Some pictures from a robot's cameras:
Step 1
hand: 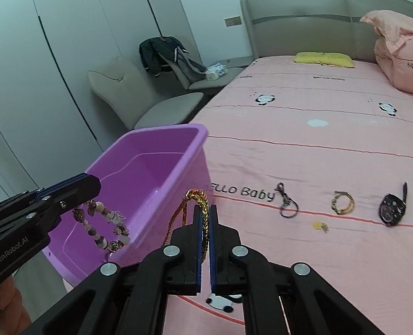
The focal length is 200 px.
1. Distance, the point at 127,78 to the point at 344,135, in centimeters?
126.0 cm
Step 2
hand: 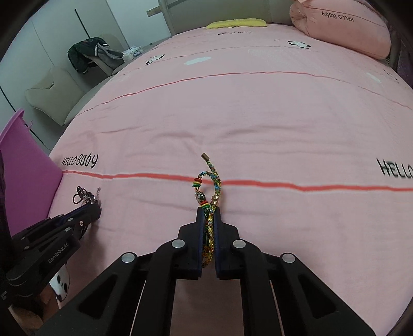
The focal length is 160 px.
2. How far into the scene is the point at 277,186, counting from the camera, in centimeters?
12.7 cm
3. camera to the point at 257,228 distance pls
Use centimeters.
11.2 cm
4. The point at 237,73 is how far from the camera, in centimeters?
25.8 cm
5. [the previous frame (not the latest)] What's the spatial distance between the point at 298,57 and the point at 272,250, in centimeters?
144.7 cm
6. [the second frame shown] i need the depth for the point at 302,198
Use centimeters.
11.5 cm
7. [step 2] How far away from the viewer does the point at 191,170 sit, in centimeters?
15.5 cm
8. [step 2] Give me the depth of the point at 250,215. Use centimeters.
11.9 cm
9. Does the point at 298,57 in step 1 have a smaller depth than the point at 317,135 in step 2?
Nope
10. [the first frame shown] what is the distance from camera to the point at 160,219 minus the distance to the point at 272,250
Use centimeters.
-6.5 cm
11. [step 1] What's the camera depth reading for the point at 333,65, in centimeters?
105.5 cm
